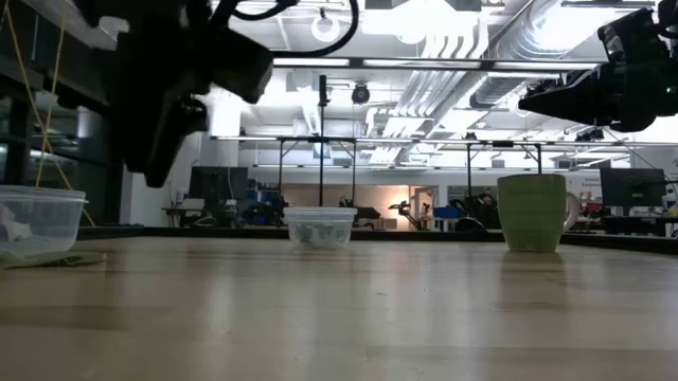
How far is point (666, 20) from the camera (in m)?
0.334
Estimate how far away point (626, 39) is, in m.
0.362
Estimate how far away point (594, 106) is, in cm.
37.7
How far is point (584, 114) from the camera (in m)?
0.394
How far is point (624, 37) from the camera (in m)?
0.362
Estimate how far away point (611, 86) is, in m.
0.374
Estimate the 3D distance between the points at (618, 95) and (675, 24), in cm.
7.9
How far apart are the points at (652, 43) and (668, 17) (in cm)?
2.8
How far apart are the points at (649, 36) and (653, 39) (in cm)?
0.7
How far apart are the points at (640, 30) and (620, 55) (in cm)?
4.0
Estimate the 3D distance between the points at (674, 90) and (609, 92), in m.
0.060
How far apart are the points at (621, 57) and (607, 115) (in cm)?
6.7
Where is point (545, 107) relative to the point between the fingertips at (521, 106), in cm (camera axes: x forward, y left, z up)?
-1.7, -1.9, -0.5
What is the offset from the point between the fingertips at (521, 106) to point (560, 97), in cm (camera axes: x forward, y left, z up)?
-2.7, -3.1, 0.3
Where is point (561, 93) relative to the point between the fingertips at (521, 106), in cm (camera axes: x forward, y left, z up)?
-3.0, -3.1, 0.7
